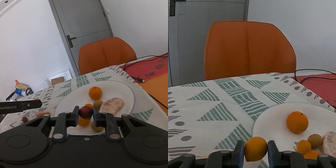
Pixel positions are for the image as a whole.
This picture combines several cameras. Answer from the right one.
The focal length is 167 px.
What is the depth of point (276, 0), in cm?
116.5
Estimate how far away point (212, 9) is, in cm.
135.8
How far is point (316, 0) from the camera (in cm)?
85.5
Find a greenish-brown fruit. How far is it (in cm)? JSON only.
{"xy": [315, 140], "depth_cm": 26.8}
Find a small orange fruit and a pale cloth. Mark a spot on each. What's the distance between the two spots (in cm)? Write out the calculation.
Small orange fruit: pixel (255, 149), depth: about 13.1 cm
Pale cloth: pixel (173, 112), depth: about 32.3 cm
Offset across the image: about 17.8 cm
Depth offset = 32.3 - 13.1 = 19.2 cm
Distance = sqrt(offset across the image^2 + depth offset^2) = sqrt(17.8^2 + 19.2^2) = 26.2 cm
